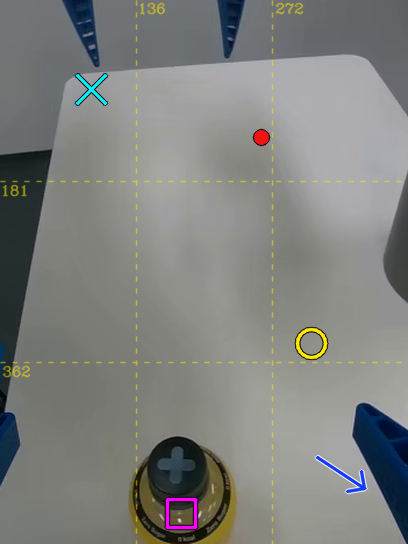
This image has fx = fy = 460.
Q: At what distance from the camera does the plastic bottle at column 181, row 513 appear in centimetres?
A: 23.0 cm
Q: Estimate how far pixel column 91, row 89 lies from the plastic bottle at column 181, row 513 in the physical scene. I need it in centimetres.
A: 83.0 cm
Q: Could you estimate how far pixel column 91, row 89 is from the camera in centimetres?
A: 87.9 cm
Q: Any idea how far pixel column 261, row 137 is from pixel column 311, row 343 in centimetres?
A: 40.3 cm
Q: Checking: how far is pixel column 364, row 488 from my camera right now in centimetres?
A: 40.6 cm
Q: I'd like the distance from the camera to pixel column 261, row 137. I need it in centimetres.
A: 77.3 cm
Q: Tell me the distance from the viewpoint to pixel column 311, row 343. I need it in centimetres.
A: 50.8 cm
